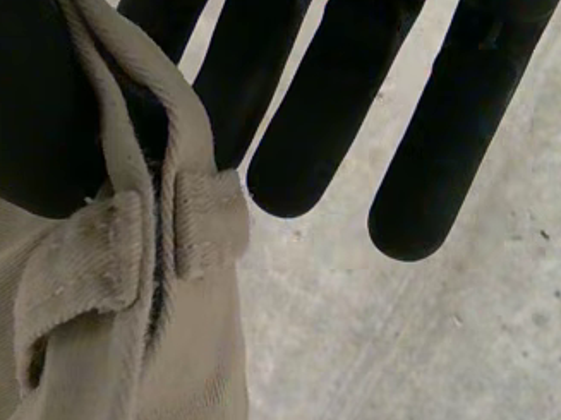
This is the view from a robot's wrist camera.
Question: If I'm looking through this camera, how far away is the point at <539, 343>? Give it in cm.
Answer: 64.1

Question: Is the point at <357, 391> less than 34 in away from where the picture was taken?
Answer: yes

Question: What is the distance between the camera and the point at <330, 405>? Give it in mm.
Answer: 684

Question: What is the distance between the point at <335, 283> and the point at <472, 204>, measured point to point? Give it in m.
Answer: 0.155

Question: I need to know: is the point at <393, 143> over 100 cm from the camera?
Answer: no

